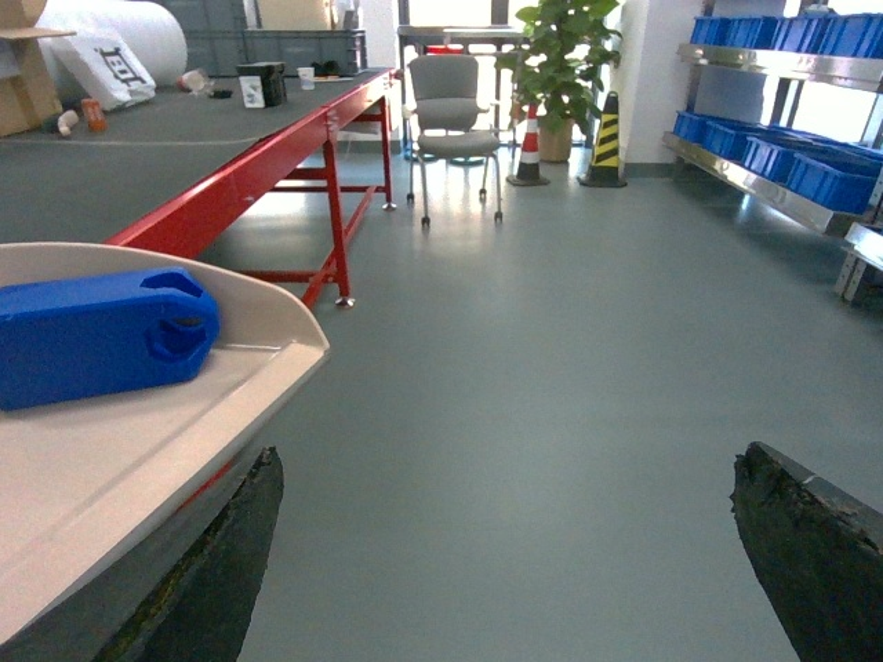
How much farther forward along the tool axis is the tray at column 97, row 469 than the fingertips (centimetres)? Approx. 8.5 cm.
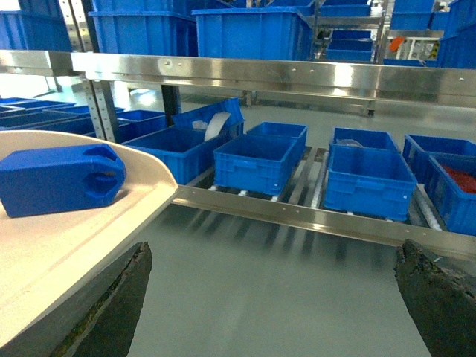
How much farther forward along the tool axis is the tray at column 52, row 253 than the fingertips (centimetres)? Approx. 8.6 cm.
